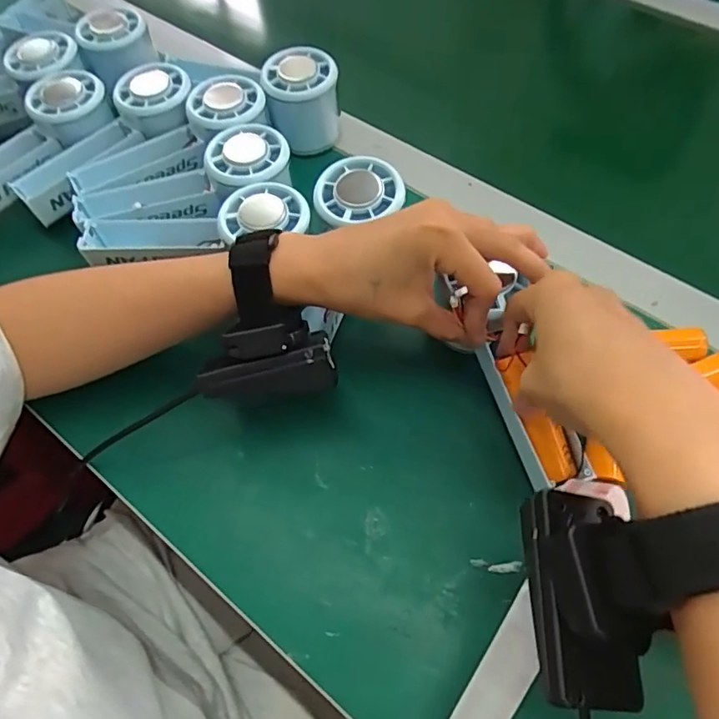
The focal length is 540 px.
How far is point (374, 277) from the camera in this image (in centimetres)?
27.2

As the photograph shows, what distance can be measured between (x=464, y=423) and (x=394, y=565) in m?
0.09

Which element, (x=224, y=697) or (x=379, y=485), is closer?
(x=379, y=485)

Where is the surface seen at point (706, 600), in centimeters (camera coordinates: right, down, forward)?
(9.6, 6.7, 15.0)

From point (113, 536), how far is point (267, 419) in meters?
0.23

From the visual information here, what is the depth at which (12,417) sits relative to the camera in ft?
1.04

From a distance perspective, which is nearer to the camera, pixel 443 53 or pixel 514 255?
pixel 514 255

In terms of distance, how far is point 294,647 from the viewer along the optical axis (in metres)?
0.27

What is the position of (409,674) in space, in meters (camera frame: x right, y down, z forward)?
(0.025, 0.155, 0.268)

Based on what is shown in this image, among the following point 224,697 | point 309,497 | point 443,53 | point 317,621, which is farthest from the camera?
point 443,53

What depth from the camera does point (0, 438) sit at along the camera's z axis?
31.6 centimetres

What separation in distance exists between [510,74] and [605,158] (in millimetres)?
276

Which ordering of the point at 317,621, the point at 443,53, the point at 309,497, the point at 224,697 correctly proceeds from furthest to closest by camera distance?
the point at 443,53 > the point at 224,697 > the point at 309,497 > the point at 317,621

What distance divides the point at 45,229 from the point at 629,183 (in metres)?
1.09

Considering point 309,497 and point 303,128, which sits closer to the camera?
point 309,497

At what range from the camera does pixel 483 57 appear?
0.95 m

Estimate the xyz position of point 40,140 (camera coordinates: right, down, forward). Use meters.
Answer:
(-0.243, -0.166, 0.412)

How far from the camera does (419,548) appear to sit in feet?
0.98

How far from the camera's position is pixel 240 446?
332mm

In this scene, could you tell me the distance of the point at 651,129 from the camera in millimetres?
983

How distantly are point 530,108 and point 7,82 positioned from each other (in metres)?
0.92

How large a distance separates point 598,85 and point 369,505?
3.119ft

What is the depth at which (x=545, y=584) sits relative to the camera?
0.612 ft
